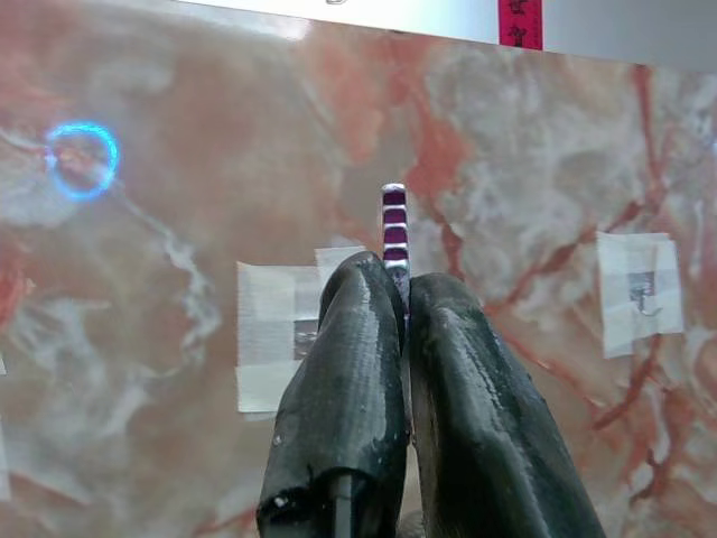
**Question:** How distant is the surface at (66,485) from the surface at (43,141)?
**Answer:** 0.176 metres

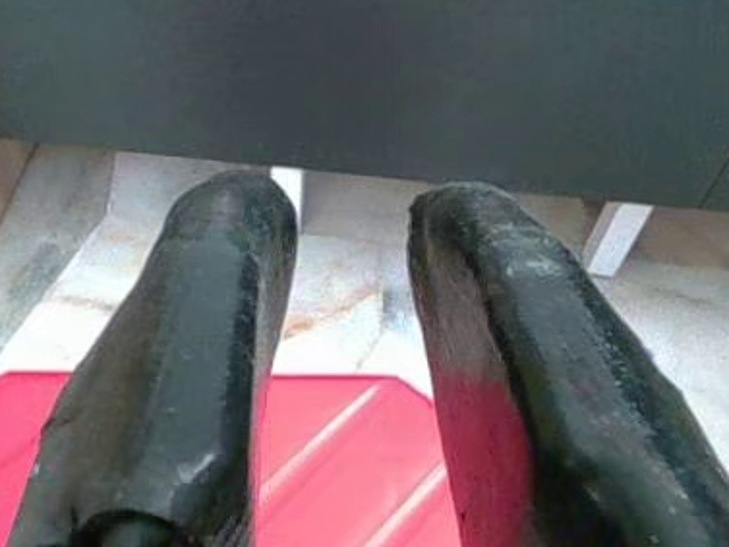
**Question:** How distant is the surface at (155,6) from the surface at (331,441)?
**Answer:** 0.428 metres

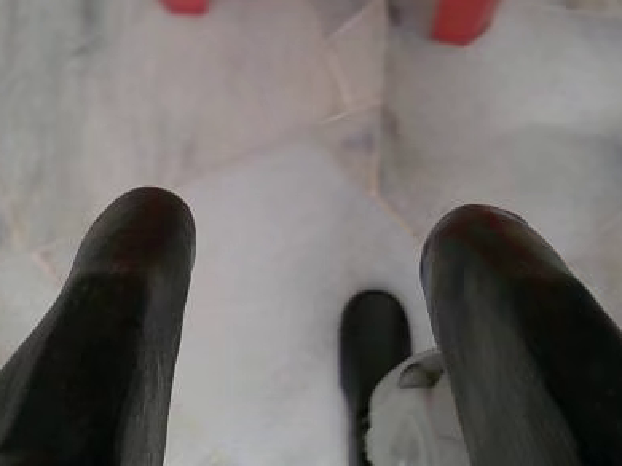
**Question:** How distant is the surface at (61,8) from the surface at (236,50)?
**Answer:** 0.191 metres

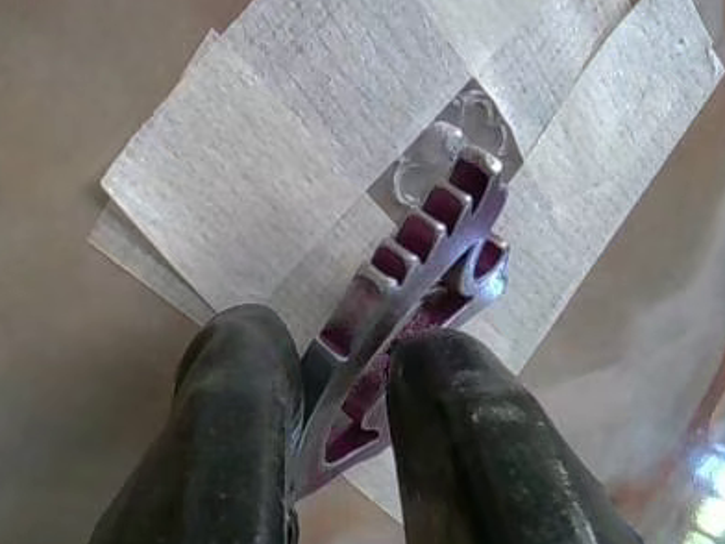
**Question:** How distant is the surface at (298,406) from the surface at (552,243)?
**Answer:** 0.061 metres

